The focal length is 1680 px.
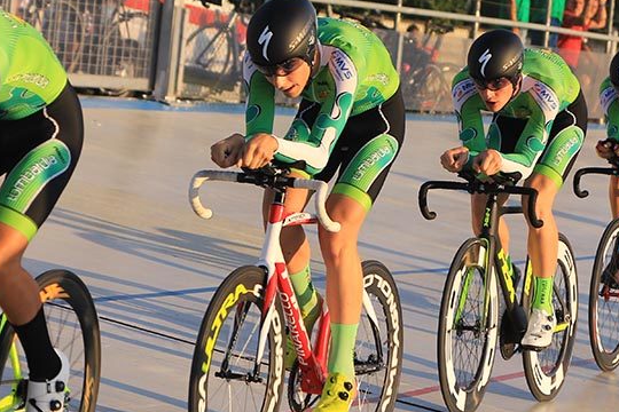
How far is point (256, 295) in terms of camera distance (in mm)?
5325

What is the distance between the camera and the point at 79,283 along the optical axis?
488cm

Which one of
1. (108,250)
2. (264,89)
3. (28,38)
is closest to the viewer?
(28,38)

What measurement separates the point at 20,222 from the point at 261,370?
46.3 inches

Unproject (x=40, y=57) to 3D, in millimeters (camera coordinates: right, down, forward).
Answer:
(-756, -418, 4717)

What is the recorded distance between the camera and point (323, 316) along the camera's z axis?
18.8 feet

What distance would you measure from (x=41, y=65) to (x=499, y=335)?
3.02 meters

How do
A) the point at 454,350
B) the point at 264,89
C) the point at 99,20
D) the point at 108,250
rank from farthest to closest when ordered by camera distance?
the point at 99,20 > the point at 108,250 > the point at 454,350 > the point at 264,89

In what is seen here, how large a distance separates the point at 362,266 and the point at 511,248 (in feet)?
18.4

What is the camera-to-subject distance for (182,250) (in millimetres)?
9799

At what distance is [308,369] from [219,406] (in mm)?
413

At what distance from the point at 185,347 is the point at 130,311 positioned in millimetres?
659

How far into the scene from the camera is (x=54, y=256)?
895cm

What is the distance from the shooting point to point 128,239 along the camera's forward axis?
983 centimetres

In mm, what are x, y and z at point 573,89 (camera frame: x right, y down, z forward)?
(1165, -513, 7445)

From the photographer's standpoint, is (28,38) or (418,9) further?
(418,9)

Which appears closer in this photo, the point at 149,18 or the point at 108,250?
the point at 108,250

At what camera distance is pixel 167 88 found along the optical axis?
17244mm

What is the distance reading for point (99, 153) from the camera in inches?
514

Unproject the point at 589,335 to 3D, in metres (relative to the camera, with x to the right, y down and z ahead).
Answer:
(1.39, 0.65, 8.37)

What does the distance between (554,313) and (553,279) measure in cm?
15

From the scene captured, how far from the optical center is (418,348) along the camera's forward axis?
822cm
